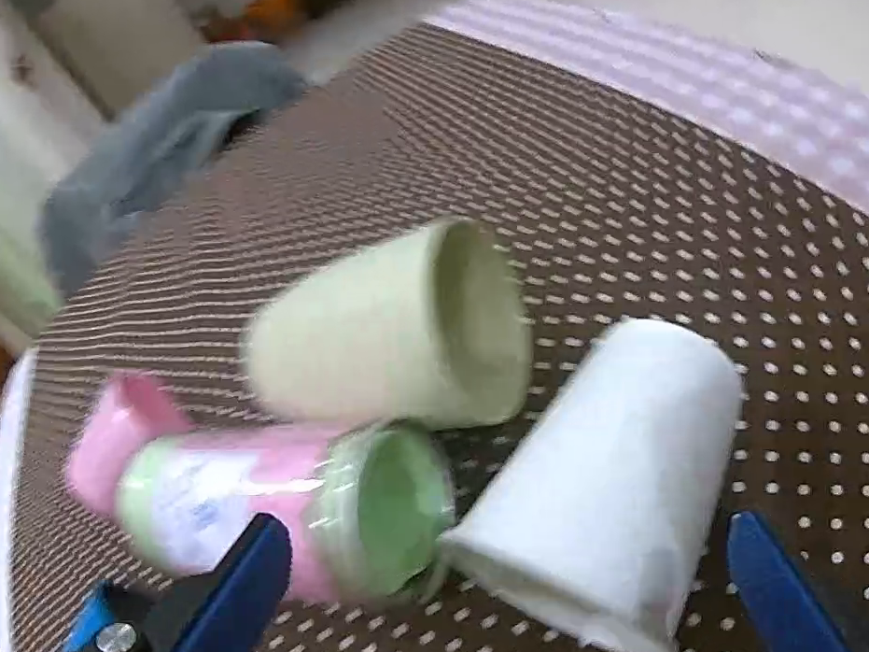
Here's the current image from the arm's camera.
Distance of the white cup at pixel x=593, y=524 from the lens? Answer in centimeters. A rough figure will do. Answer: 13 cm
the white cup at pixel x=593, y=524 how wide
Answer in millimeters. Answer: 58 mm
